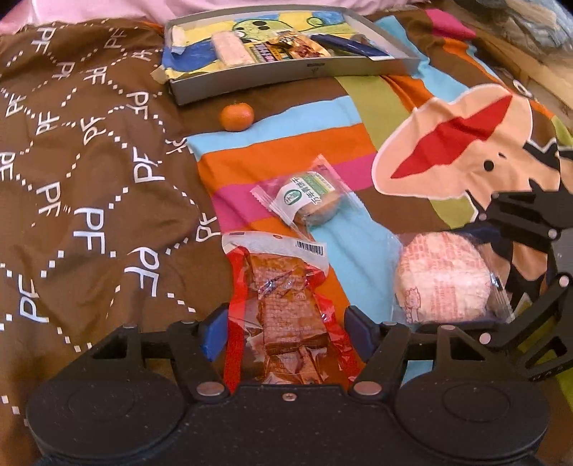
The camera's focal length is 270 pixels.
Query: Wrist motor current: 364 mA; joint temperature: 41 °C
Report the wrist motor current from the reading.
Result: 364 mA
Query: Which object has the greater depth, the spot at (460, 231) or the spot @ (231, 48)?
Result: The spot @ (231, 48).
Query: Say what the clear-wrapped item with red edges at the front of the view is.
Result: a packet of brown food
Query: Is the camera more than 20 centimeters away from the dark blue packet @ (351, 46)?
Result: Yes.
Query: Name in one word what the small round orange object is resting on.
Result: cloth
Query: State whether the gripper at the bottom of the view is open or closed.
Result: The gripper is open, with its fingers apart.
